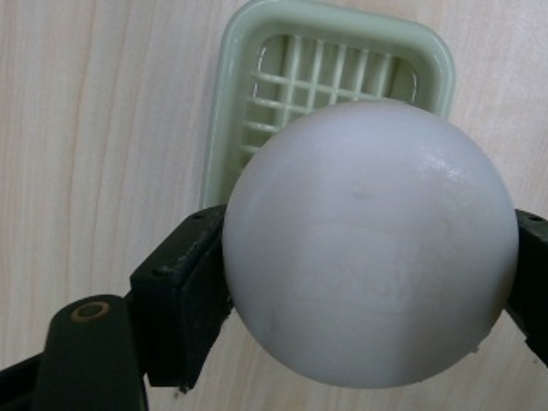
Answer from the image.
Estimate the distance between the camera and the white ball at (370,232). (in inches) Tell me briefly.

Depth: 2.8 in.

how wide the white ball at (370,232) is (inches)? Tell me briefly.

2.4 in

